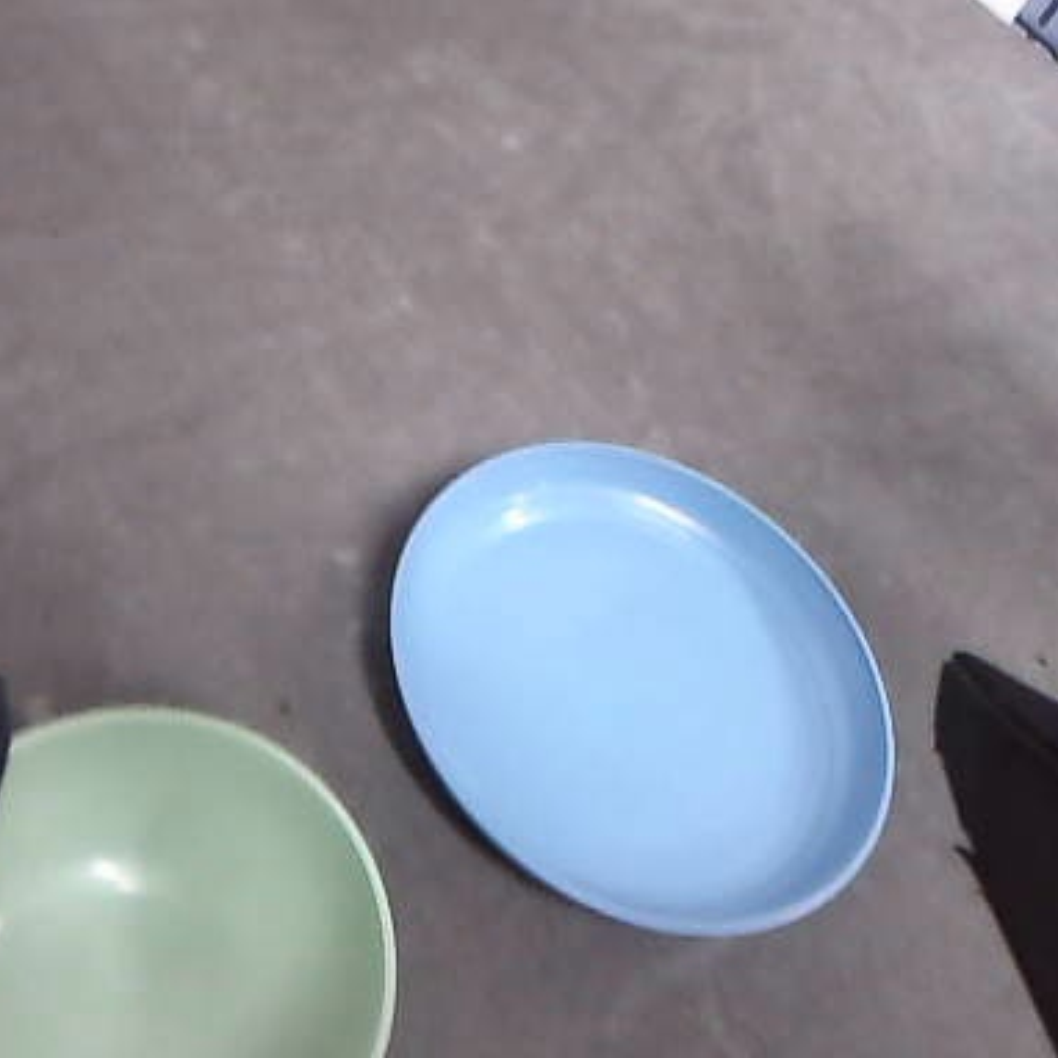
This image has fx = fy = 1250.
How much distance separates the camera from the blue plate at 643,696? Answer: around 48.1 cm
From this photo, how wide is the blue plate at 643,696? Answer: around 20.0 cm
